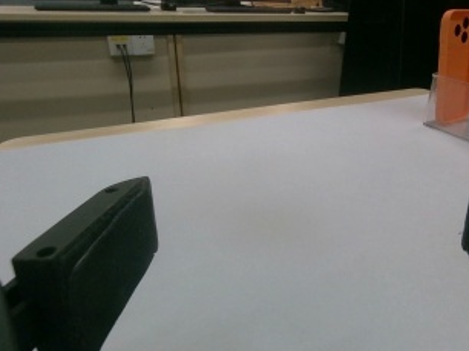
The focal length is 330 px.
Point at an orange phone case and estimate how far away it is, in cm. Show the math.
Location: (462, 19)
Endpoints: (455, 119), (461, 9)
Apparent span = sqrt((461 - 455)**2 + (119 - 9)**2) = 110 px
Physical span ~ 14.8 cm
Depth = focal length * physical span / apparent span = 330 * 14.8 / 110 = 44.4 cm
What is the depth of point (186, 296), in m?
0.202
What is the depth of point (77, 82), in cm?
129.4
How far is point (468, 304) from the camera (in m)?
0.204
